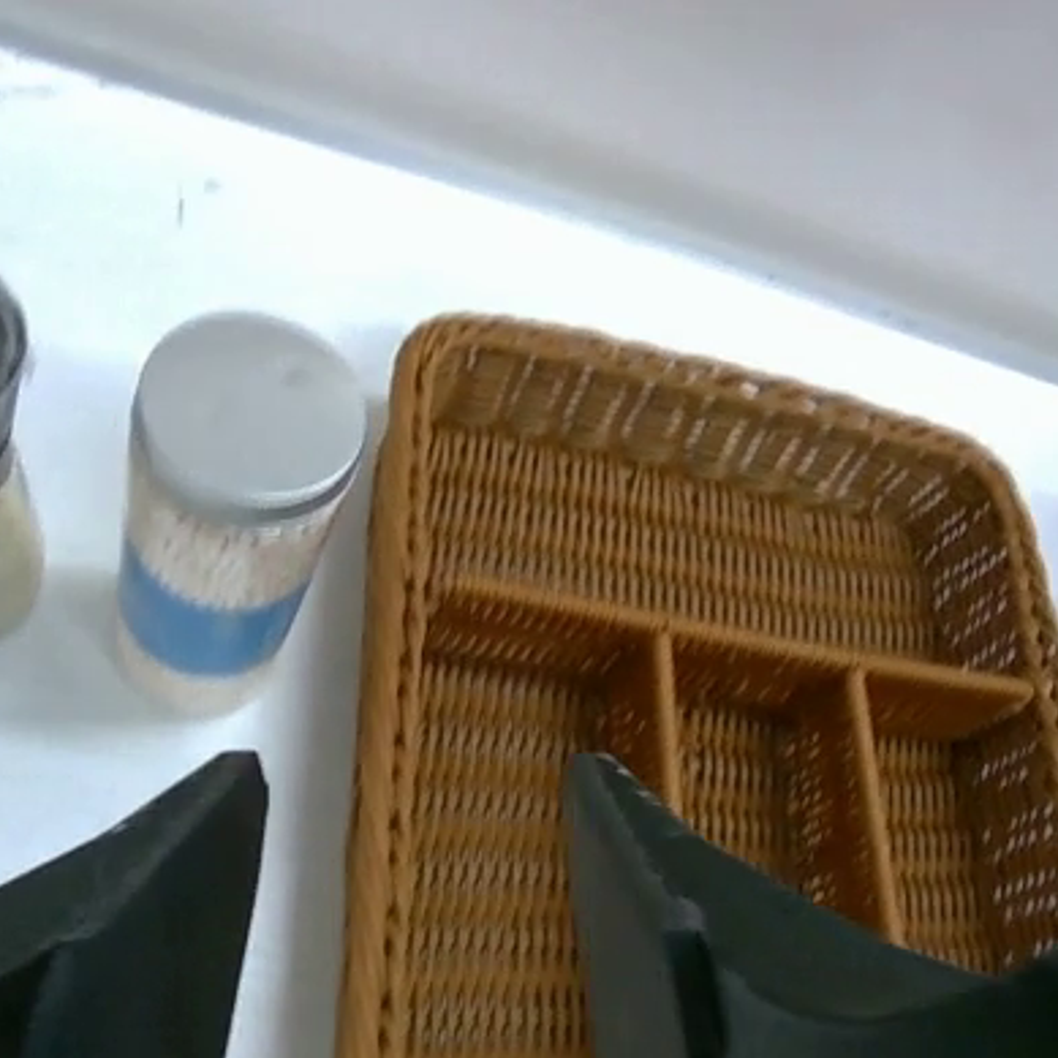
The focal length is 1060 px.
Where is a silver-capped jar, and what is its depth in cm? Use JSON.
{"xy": [251, 412], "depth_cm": 26.4}
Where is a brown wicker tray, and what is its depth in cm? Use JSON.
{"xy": [746, 583], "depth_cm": 47.6}
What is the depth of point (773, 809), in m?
0.43
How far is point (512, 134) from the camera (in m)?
0.54
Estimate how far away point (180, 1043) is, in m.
0.11
